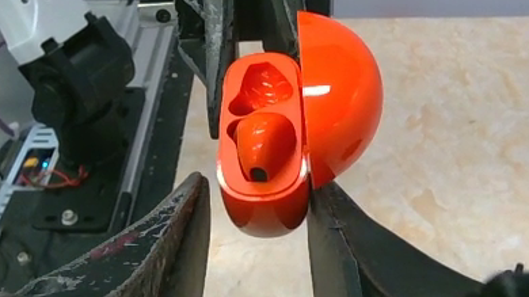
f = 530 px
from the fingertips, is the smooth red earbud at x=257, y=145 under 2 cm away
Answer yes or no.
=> no
